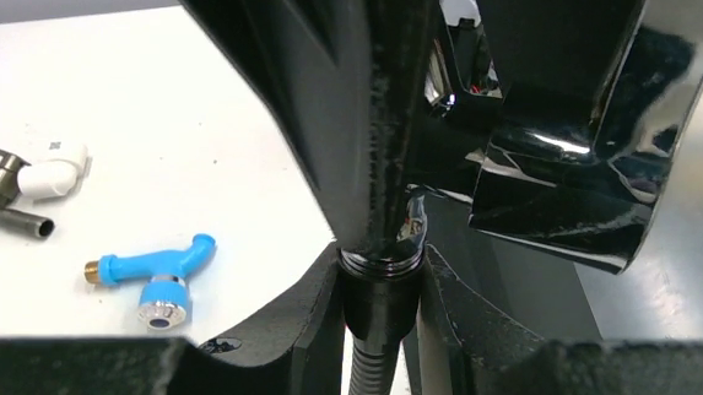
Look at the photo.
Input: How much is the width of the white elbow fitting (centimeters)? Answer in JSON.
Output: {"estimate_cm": 3.7}
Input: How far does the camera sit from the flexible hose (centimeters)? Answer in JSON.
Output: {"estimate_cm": 12.9}
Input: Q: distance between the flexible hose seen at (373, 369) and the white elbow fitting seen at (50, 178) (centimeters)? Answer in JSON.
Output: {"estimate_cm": 46.9}
